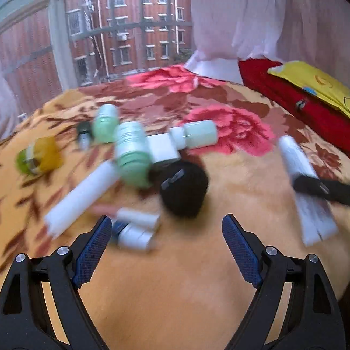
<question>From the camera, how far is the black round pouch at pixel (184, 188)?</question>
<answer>~0.162 m</answer>
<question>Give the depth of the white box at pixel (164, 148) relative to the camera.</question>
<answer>~0.234 m</answer>
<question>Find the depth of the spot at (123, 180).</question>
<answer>~0.216 m</answer>
